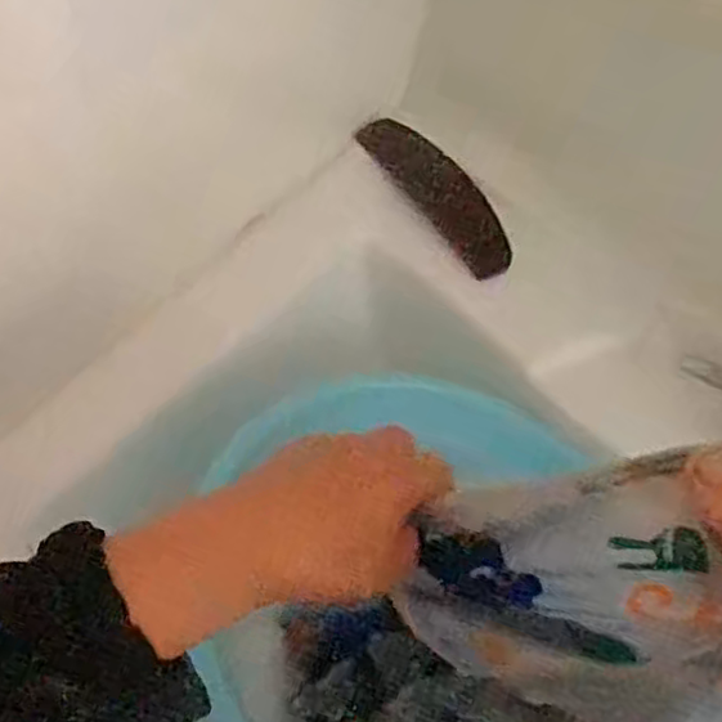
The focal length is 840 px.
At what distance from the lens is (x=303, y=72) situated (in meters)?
0.58

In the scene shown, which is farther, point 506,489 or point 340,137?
point 340,137

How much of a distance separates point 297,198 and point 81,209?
18.5 cm

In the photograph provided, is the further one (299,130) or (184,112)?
(299,130)

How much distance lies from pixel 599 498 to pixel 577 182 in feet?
1.12

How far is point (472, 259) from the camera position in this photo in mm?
658

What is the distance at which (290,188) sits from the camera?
634 mm

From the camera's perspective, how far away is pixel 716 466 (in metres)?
0.31

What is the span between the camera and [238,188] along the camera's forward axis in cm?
60.1

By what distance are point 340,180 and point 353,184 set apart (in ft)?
0.03

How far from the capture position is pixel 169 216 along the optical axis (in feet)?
1.85

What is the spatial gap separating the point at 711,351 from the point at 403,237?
23.3 centimetres

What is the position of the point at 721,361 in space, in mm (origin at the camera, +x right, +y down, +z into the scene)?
(249, 4, 626)

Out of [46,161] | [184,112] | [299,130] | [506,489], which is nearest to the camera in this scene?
[506,489]

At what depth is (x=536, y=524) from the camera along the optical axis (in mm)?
377

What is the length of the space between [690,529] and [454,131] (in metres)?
0.40

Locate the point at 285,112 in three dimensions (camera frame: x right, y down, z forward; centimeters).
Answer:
(-5.5, -16.6, 58.7)

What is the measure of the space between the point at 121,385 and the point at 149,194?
131 mm

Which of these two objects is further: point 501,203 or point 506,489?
point 501,203

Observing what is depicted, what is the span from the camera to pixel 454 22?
0.62 m

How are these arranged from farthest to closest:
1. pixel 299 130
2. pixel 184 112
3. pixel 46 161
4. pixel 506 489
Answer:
pixel 299 130 > pixel 184 112 > pixel 46 161 > pixel 506 489

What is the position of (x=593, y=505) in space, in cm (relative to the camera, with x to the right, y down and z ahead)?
(9.5, 6.2, 35.8)

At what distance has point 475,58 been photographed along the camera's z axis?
0.63 m
